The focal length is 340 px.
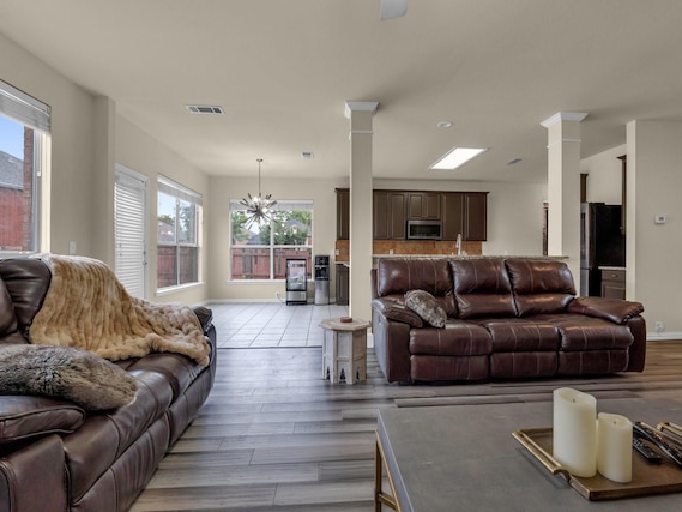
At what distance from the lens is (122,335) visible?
2.11 metres

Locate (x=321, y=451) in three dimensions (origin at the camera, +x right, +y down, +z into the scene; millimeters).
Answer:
(-101, 1064, 1859)

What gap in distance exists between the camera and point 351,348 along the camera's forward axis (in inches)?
112

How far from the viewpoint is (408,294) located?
3.04 meters

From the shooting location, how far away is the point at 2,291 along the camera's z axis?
1.71 metres

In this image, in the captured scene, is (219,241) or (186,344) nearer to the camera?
(186,344)

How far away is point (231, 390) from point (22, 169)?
8.59 feet

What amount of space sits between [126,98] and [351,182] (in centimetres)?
267

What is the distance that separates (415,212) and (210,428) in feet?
20.2

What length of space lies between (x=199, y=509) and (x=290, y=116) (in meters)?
3.96

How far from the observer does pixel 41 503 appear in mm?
982

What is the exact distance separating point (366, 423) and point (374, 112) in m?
3.36

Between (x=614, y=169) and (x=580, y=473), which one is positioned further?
(x=614, y=169)

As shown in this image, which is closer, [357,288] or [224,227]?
[357,288]

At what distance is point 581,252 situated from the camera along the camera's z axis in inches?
190

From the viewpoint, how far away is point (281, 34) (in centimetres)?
267

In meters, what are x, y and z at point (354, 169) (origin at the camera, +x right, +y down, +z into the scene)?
(0.16, -1.01, 3.96)

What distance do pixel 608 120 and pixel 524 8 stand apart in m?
2.88

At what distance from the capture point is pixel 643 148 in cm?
423

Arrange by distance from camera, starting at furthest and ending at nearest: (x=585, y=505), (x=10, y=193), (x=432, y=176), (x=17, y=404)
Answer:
1. (x=432, y=176)
2. (x=10, y=193)
3. (x=17, y=404)
4. (x=585, y=505)

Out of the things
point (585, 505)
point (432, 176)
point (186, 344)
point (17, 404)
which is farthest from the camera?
point (432, 176)

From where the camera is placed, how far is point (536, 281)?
11.3 ft

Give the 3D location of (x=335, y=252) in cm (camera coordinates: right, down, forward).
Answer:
(-12, -8, 762)
